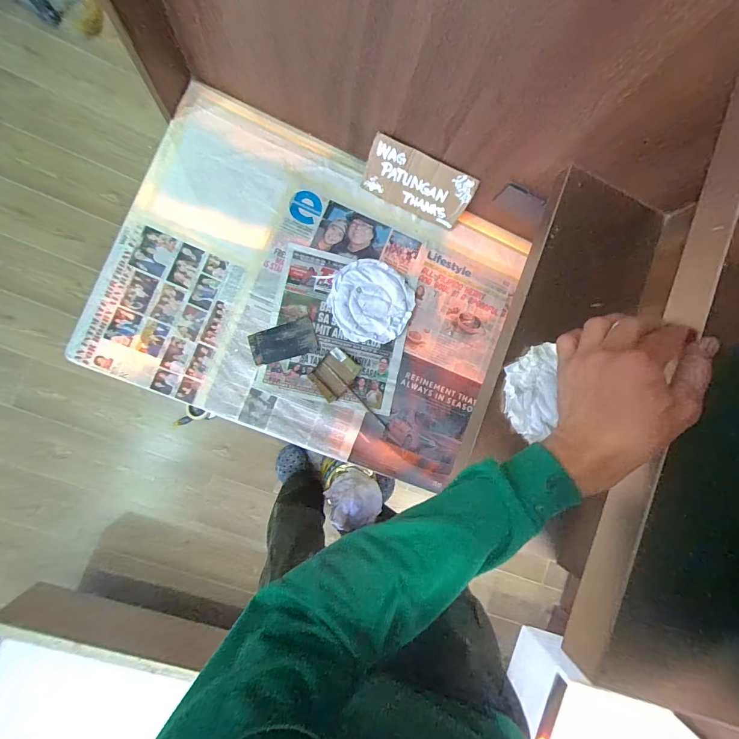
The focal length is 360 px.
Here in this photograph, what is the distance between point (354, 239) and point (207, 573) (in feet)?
5.296

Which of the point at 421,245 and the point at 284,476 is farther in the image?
the point at 284,476

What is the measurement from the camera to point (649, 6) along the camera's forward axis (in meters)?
0.383

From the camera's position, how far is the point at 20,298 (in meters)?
2.011

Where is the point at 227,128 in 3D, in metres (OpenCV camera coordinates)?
(-0.297, -0.506, 0.752)

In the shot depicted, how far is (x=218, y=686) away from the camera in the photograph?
9.22 inches

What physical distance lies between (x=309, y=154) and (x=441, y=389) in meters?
0.596

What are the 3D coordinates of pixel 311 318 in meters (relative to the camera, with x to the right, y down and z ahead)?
(-0.129, -0.113, 0.795)

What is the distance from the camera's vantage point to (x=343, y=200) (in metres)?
0.793

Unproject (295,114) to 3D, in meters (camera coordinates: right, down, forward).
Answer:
(-0.154, -0.528, 0.741)

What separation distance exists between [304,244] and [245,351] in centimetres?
27.0

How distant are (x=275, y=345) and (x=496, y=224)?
1.904 ft

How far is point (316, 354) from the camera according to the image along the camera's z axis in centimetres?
80.0

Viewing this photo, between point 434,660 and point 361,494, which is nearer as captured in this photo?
point 434,660

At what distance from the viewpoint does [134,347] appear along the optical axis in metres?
0.803

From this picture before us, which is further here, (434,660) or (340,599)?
(434,660)

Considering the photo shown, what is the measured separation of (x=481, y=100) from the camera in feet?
1.851

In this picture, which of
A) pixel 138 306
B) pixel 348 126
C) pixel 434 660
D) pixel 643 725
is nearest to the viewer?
pixel 434 660

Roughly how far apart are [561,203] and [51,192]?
2011 millimetres

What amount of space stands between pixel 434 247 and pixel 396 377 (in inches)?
12.26

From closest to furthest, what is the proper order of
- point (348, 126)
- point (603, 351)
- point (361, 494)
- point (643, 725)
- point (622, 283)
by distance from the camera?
point (603, 351), point (622, 283), point (348, 126), point (361, 494), point (643, 725)

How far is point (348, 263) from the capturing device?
79.6 cm

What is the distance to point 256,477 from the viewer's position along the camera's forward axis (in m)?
1.723
